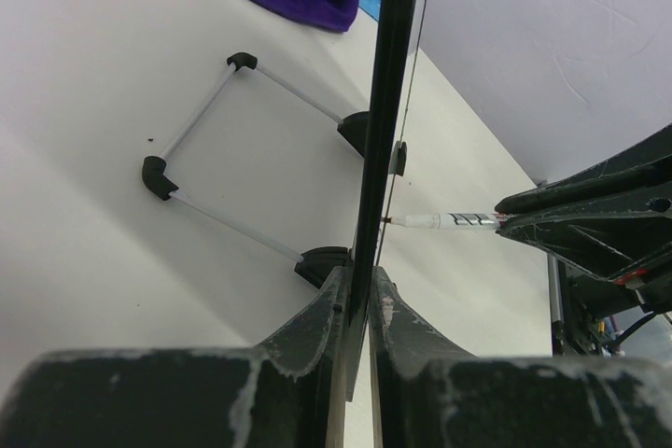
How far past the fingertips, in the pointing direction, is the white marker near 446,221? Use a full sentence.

Along the tool axis, the white marker near 446,221 sits beyond the tool tip by 0.074 m.

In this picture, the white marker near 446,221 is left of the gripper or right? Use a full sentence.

With respect to the fingers, the white marker near 446,221 is located on the right.

